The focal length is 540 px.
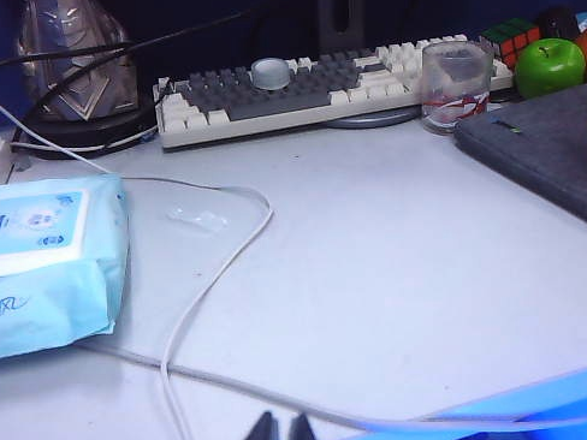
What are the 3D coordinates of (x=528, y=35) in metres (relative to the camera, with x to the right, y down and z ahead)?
(0.308, -0.243, 0.691)

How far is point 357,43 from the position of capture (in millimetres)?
771

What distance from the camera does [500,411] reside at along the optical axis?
30.2 cm

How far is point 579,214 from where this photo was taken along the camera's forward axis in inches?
17.35

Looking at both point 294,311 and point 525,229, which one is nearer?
point 294,311

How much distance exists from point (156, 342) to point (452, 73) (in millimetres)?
428

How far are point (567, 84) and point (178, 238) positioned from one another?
49.0 cm

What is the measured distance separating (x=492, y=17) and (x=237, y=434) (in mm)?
770

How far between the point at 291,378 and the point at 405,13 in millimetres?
635

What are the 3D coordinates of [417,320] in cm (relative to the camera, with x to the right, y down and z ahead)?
(8.2, 6.6, 35.6)

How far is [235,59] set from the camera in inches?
30.73

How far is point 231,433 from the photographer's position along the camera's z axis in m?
0.30

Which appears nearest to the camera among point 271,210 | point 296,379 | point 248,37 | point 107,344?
point 296,379

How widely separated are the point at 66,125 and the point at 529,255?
52.6 cm

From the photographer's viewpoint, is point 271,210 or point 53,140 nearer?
point 271,210

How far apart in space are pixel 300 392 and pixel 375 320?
7.4 centimetres

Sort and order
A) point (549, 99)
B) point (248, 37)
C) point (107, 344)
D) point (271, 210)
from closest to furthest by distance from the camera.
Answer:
1. point (107, 344)
2. point (271, 210)
3. point (549, 99)
4. point (248, 37)

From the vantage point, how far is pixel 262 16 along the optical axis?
2.498 ft

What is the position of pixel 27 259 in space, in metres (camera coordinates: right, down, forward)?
(-0.170, 0.025, 0.369)

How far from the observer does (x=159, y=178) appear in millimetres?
588

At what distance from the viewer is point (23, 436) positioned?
31.4 centimetres

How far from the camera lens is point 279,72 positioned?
0.68 m

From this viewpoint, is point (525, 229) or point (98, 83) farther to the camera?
point (98, 83)
